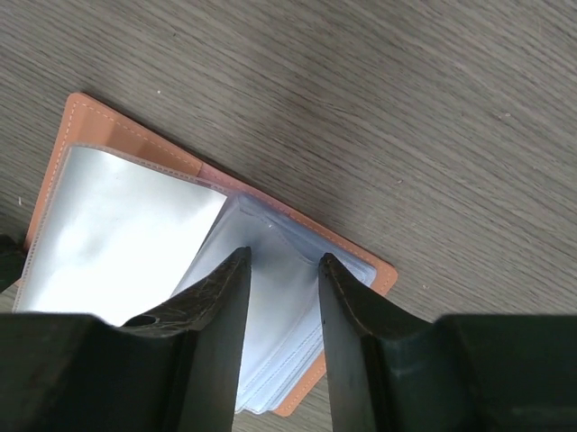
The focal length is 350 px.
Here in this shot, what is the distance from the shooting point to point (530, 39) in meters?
0.130

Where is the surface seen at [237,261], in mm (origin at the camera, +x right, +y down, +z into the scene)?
(-19, 17, 128)

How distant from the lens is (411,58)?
134 millimetres

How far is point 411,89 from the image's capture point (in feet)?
0.451

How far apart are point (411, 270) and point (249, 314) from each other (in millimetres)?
77

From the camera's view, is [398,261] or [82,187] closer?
[82,187]

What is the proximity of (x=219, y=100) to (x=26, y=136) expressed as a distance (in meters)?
0.086

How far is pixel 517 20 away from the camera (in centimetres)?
12.8

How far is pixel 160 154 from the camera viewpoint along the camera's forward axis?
0.463 feet

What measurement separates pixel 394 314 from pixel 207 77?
0.113m

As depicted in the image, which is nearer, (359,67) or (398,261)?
(359,67)

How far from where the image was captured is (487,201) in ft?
0.495

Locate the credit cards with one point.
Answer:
(118,233)

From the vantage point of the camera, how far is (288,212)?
156 mm

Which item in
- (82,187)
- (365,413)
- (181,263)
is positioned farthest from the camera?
(181,263)

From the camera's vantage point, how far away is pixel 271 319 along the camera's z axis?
0.516 feet

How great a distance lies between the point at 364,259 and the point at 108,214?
4.32 inches

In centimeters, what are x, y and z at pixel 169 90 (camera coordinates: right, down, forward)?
(-4.9, -5.1, 14.2)
